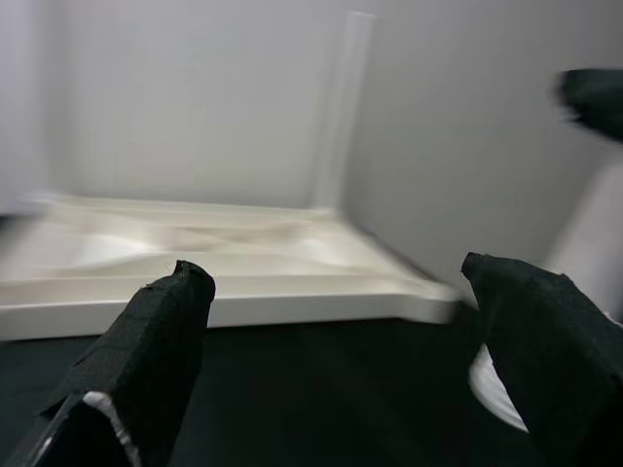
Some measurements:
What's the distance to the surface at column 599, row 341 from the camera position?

2.5 inches

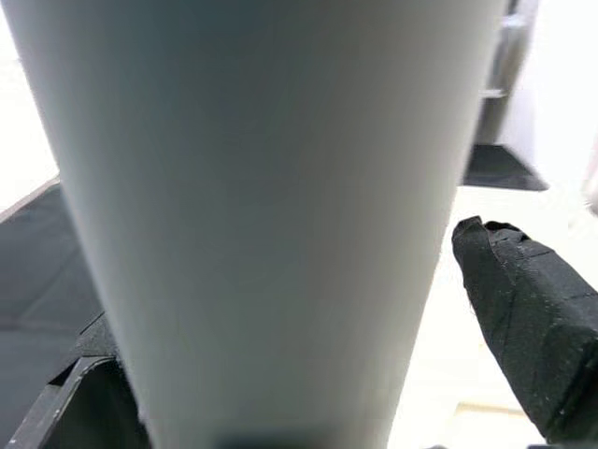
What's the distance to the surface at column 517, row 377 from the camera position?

2.8 inches

